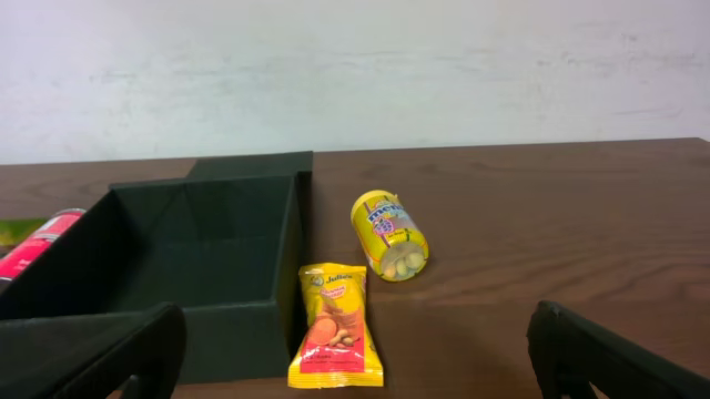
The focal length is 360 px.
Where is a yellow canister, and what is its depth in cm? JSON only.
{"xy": [393, 239], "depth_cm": 31.2}
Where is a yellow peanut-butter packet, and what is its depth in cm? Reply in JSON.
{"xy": [336, 361], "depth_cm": 24.9}
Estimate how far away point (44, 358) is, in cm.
22.8
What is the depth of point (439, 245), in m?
0.386
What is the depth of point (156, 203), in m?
0.378
